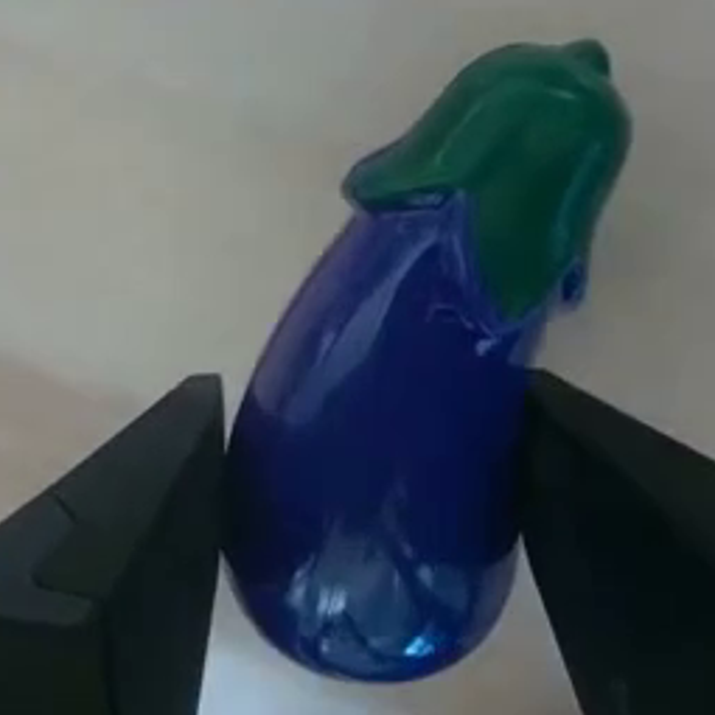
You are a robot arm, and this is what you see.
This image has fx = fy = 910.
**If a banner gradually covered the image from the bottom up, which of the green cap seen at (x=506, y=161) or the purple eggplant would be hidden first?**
the purple eggplant

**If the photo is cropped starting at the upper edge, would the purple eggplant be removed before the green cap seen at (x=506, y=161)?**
no

